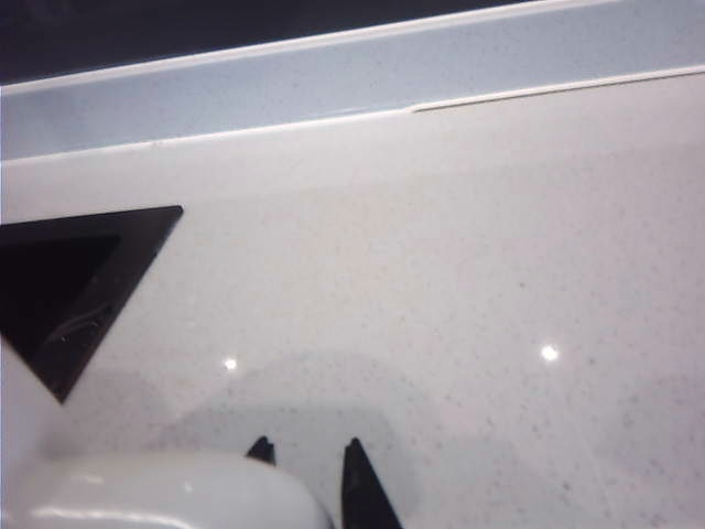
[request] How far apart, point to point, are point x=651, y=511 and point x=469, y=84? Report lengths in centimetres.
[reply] 28.0 cm
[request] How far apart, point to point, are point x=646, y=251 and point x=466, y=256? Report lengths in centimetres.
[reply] 7.0 cm
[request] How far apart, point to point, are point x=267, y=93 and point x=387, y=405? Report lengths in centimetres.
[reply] 25.9 cm
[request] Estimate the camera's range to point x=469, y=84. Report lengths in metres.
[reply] 0.337 m
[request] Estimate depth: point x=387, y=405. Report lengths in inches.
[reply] 6.4 in
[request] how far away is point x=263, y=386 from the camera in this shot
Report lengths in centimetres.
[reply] 17.7 cm
